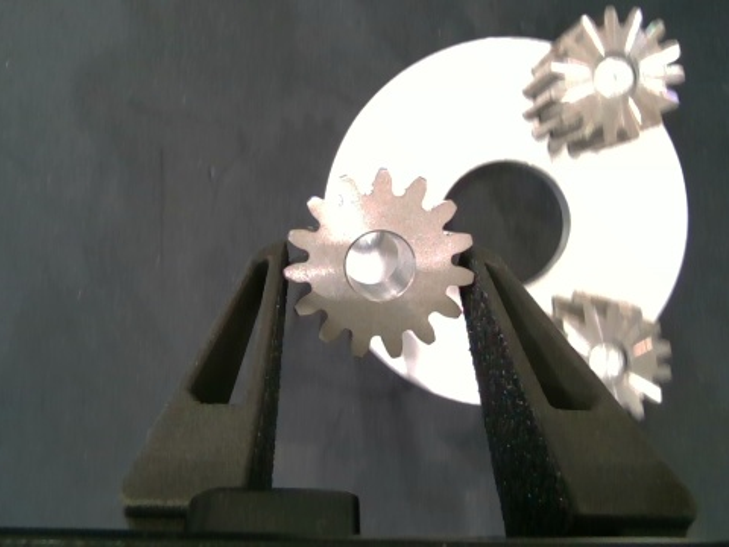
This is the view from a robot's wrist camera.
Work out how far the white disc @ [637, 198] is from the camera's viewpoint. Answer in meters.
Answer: I'd say 0.197 meters.
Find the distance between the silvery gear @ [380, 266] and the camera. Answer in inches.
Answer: Depth: 4.7 inches.
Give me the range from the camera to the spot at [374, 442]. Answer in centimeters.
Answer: It's roughly 20.5 centimeters from the lens.
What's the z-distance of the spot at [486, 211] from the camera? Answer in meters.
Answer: I'd estimate 0.196 meters.
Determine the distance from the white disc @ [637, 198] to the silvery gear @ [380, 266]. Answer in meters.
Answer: 0.131 meters
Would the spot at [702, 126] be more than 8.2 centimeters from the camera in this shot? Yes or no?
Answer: Yes.
